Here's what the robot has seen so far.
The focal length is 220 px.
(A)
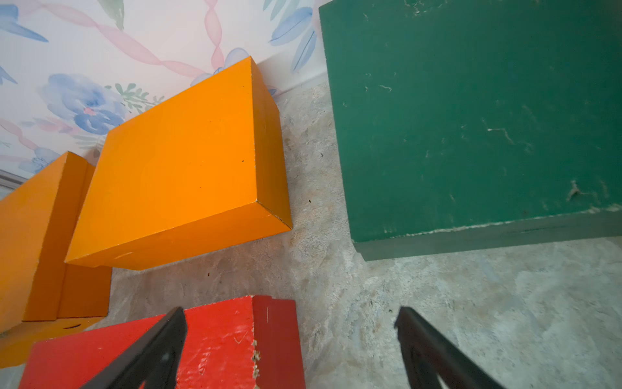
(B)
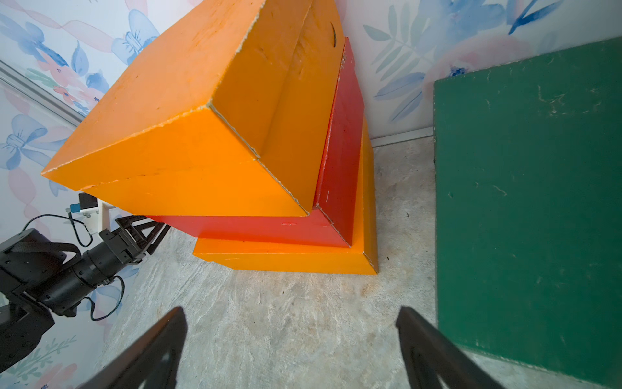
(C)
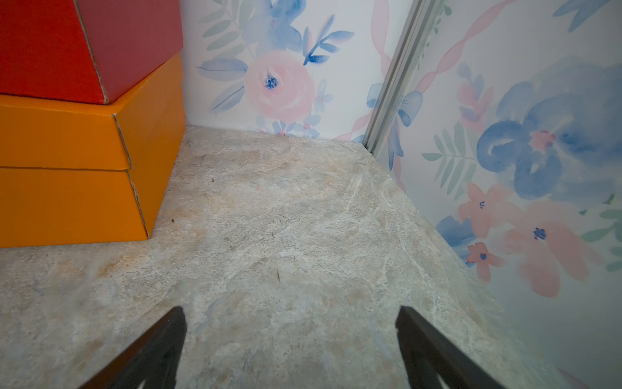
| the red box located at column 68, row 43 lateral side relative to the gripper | Left. |
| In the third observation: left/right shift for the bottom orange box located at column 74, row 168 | Left: 160 millimeters. |
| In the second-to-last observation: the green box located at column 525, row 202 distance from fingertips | 267 millimeters. |
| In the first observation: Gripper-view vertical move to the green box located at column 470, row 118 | Up. |
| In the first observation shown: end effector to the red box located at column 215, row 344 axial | 57 millimeters. |
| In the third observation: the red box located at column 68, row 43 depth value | 124 millimeters. |
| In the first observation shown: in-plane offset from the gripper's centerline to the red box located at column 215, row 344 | Left: 75 millimeters, down: 113 millimeters. |
